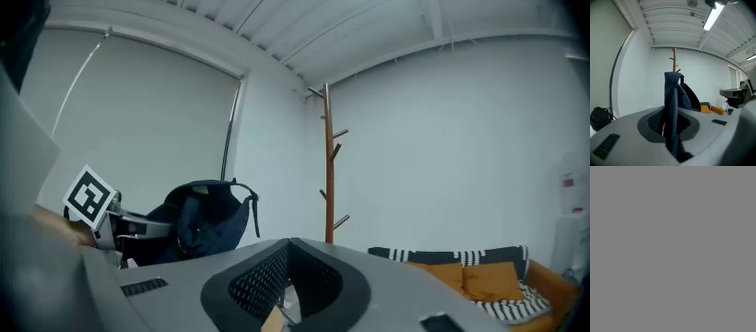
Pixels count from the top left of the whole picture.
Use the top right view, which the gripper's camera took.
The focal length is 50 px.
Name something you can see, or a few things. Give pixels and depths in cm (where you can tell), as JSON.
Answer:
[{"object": "blue jacket", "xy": [672, 94]}, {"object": "wooden coat rack", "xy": [674, 61], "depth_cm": 59.2}]

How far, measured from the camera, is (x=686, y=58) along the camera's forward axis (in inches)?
61.75

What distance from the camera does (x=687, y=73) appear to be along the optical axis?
1.540 m

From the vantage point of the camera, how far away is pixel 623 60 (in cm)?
48.9

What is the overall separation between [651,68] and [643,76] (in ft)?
1.274

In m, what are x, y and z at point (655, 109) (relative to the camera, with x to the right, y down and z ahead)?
(-0.034, 0.055, 0.088)

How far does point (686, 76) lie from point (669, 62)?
0.691 m

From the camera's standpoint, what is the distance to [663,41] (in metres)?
1.348

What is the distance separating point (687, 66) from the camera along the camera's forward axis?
1.553m

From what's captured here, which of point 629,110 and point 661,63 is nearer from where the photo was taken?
point 629,110

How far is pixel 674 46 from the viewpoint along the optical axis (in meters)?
1.475

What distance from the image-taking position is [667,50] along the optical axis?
5.021 ft

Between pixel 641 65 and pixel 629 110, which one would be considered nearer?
pixel 629 110

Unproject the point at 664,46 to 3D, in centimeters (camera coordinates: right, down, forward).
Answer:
(-28.1, -129.1, 146.8)

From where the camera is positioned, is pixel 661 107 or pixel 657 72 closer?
pixel 661 107

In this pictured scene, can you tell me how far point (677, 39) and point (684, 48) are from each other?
42.0cm

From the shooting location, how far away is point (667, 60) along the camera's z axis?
4.936 feet

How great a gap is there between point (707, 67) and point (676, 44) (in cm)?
135.6
